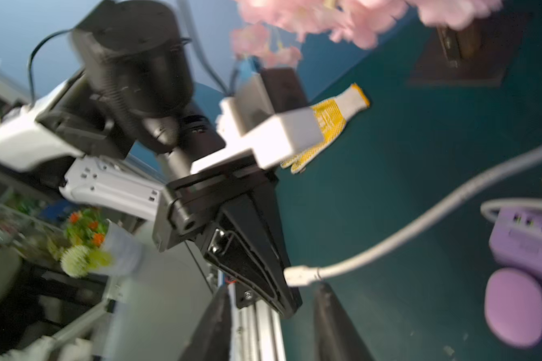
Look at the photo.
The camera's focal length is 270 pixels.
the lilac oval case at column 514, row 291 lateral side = right
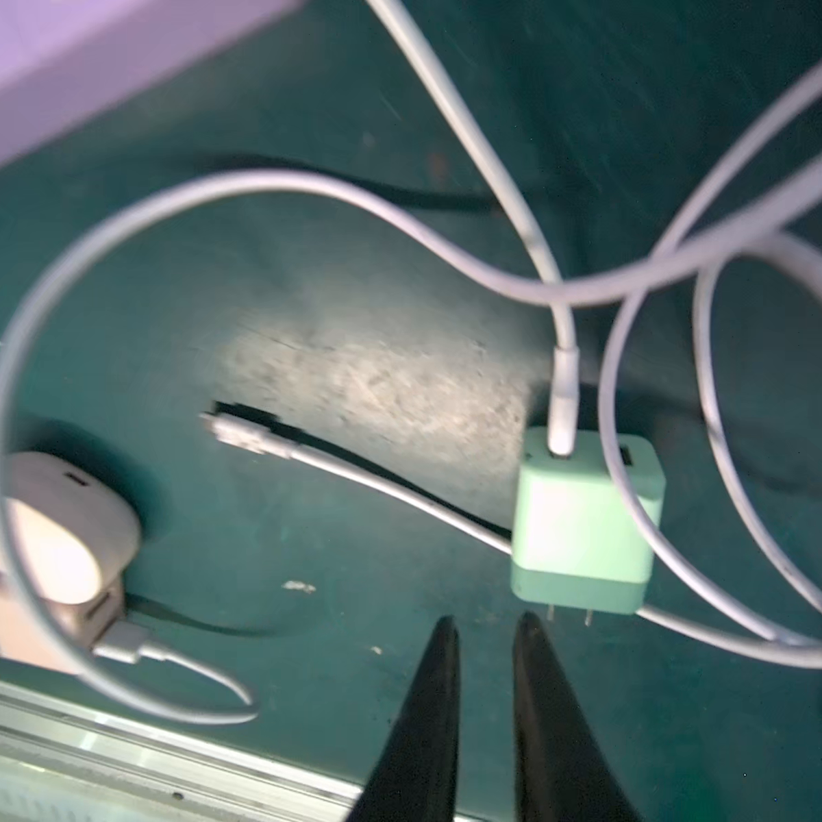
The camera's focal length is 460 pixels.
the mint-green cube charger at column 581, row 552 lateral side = right
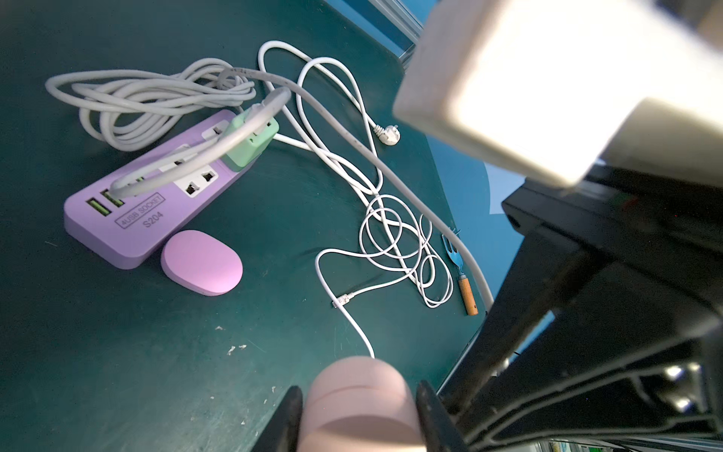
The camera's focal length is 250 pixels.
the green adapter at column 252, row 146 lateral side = left
